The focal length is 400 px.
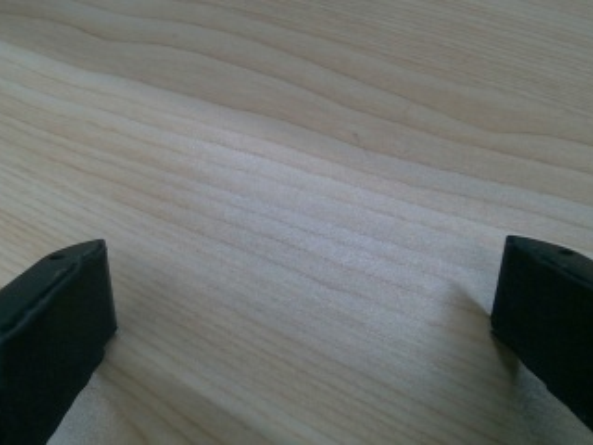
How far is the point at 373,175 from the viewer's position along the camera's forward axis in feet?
0.399

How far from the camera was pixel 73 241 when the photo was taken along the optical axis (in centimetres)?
10.7

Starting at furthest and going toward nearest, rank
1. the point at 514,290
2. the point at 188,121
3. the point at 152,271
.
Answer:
the point at 188,121 > the point at 152,271 > the point at 514,290

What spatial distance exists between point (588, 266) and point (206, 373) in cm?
8.1

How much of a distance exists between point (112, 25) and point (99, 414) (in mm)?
132

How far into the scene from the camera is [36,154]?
0.386ft

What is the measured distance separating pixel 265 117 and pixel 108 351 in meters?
0.082

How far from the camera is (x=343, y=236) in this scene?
0.112 m

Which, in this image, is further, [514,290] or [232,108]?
[232,108]

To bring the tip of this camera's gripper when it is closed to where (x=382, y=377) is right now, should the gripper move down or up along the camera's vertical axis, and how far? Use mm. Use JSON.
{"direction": "down", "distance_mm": 30}

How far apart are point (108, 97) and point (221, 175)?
0.163 ft

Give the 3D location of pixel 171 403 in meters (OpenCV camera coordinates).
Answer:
(-0.029, 0.042, 0.091)

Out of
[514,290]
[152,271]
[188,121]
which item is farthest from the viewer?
[188,121]

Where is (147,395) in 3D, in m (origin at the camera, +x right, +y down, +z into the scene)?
(-0.035, 0.041, 0.092)

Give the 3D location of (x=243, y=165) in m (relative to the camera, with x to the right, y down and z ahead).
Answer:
(-0.016, -0.017, 0.120)

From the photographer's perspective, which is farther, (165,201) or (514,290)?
(165,201)

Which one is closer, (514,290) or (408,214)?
(514,290)

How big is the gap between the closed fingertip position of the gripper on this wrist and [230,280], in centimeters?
2.2

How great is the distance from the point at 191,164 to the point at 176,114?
0.067 feet

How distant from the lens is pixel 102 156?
0.119 m

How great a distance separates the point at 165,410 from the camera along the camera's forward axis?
0.298 ft

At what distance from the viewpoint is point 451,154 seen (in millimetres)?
126

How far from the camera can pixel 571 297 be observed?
0.235 ft

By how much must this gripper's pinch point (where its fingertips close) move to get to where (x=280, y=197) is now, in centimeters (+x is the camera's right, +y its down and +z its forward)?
(-0.5, -1.4, 0.4)

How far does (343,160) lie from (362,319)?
0.157 ft

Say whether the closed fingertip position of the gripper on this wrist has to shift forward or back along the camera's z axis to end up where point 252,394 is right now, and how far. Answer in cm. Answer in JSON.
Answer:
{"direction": "back", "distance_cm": 1.9}

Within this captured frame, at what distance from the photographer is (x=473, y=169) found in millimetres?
124
